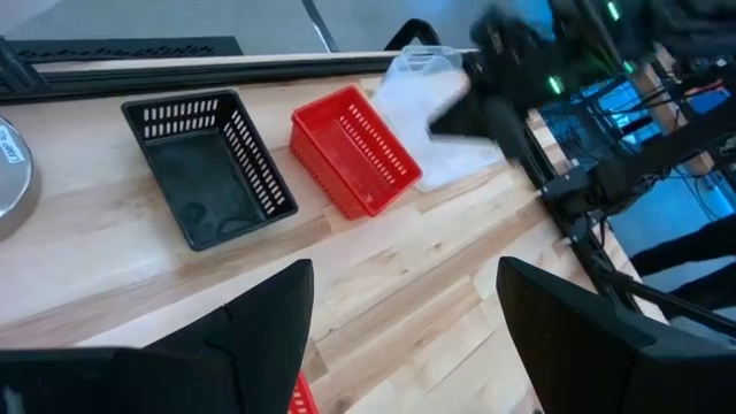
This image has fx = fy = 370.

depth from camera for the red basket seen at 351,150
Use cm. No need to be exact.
53 centimetres or so.
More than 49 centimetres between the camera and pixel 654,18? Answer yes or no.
No
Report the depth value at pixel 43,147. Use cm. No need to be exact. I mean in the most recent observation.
34 centimetres, roughly.
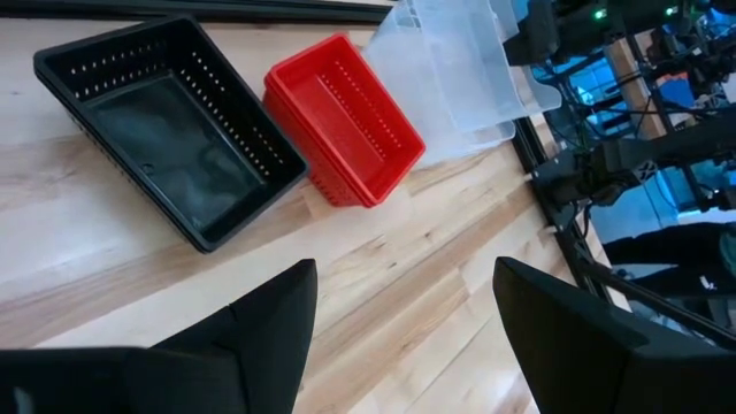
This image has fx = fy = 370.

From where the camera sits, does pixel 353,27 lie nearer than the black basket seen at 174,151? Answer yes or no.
No
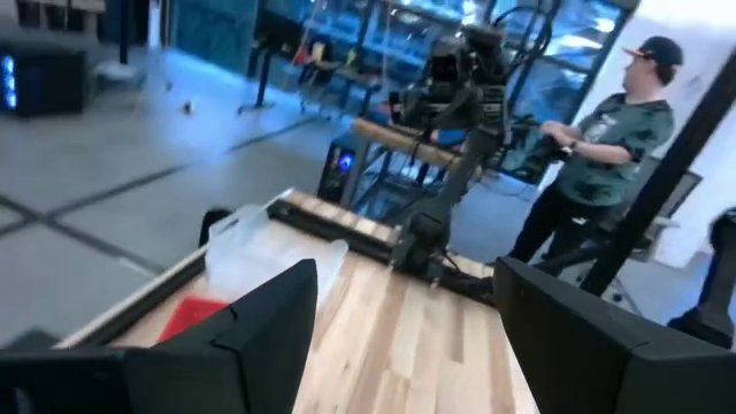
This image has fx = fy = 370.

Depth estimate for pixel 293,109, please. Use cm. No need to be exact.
Roughly 529 centimetres from the viewpoint.
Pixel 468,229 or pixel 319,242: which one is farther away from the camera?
The farther one is pixel 468,229.
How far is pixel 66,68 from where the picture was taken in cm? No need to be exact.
296 centimetres.
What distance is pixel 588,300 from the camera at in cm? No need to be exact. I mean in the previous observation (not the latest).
8 centimetres or so.
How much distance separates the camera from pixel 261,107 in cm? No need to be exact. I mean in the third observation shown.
Roughly 505 centimetres from the viewpoint.
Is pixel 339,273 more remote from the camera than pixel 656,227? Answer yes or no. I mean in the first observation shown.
No
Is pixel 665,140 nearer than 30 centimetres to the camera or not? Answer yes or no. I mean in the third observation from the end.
No
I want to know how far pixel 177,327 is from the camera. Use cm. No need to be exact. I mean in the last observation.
About 49 centimetres.
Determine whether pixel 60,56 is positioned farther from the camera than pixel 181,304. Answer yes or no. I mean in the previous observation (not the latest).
No
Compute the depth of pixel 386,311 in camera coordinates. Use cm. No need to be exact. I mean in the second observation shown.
About 41 centimetres from the camera.
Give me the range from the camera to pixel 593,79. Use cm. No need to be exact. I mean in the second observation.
About 276 centimetres.
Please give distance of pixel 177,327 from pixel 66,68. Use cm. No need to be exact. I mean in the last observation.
I'd say 356 centimetres.
